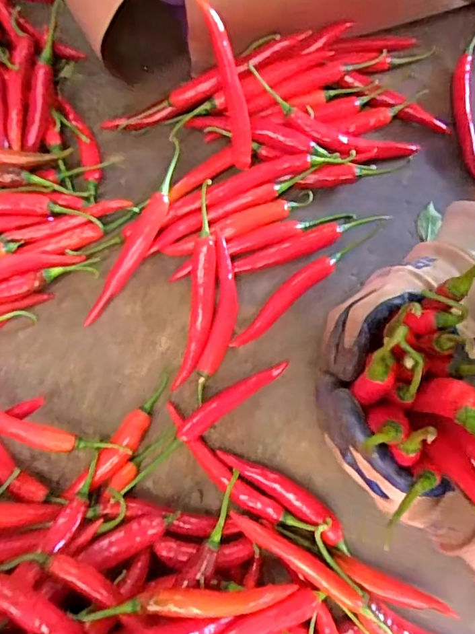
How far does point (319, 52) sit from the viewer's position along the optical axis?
0.416 m

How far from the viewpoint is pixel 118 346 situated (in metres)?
0.400

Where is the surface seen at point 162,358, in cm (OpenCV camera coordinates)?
(-6.5, 3.6, 39.7)

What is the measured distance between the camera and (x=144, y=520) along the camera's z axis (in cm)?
34.2

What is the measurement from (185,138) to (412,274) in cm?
25.7

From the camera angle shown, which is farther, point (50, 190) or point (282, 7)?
point (50, 190)

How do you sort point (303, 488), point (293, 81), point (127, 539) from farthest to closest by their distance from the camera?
point (293, 81) → point (303, 488) → point (127, 539)

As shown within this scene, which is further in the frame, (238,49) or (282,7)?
(238,49)

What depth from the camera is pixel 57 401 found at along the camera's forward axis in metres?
0.389

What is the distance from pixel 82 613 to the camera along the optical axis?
293 millimetres

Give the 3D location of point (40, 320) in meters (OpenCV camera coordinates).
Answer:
(-0.172, 0.003, 0.403)

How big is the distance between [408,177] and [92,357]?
0.330m

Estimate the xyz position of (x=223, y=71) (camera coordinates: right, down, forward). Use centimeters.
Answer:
(-1.2, -20.3, 38.1)

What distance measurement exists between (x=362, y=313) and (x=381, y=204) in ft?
0.566

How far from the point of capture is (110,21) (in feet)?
1.230

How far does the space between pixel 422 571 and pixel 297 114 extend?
39.6cm

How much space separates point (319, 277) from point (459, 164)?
0.175 meters

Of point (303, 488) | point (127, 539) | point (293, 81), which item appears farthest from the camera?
point (293, 81)

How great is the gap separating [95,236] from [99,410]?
0.498ft

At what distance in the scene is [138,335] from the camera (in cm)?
40.3

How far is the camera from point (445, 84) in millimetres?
465

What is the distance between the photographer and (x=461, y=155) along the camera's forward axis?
17.12 inches

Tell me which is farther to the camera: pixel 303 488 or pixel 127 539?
pixel 303 488
